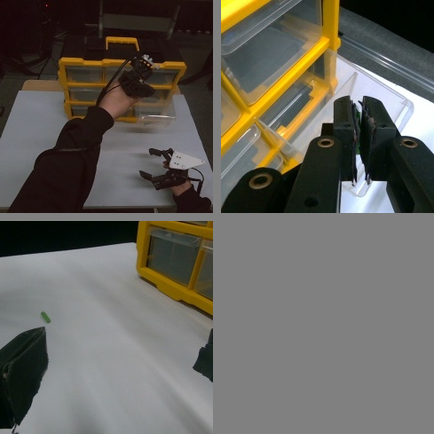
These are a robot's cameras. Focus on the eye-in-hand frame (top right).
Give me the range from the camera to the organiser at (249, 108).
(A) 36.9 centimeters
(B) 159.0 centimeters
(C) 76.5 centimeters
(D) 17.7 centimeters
D
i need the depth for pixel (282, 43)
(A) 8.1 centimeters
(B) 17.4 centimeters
B
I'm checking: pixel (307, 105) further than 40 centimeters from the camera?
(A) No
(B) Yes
A
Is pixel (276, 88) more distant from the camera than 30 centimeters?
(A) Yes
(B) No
B
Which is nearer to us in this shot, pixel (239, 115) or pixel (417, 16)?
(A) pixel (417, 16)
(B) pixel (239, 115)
B
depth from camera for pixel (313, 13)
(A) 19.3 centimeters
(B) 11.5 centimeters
A
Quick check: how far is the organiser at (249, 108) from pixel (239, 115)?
1.2 centimeters
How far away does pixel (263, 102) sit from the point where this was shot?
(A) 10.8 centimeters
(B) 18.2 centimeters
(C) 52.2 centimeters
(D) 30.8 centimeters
B
